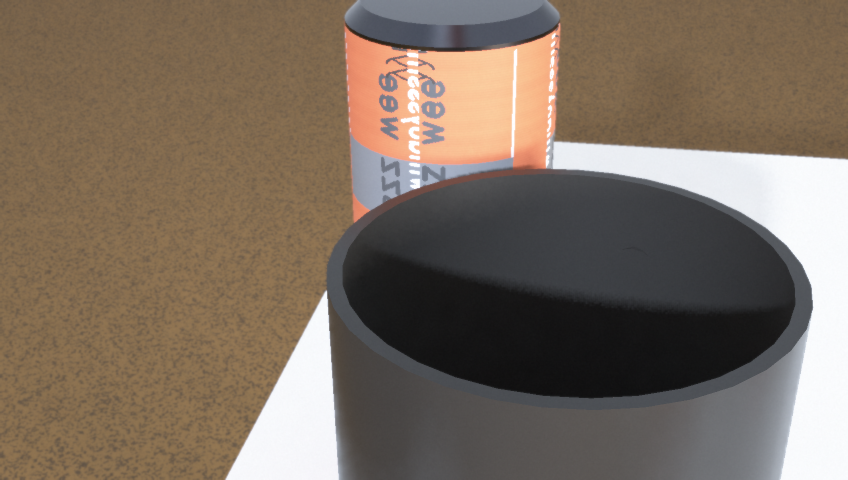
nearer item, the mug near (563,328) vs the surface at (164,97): the mug near (563,328)
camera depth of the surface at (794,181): 18.9 inches
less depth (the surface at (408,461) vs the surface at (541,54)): the surface at (408,461)
